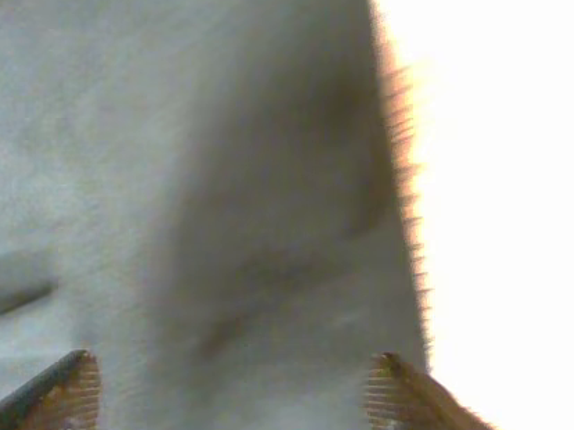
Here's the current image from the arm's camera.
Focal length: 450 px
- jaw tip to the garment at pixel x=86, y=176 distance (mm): 91
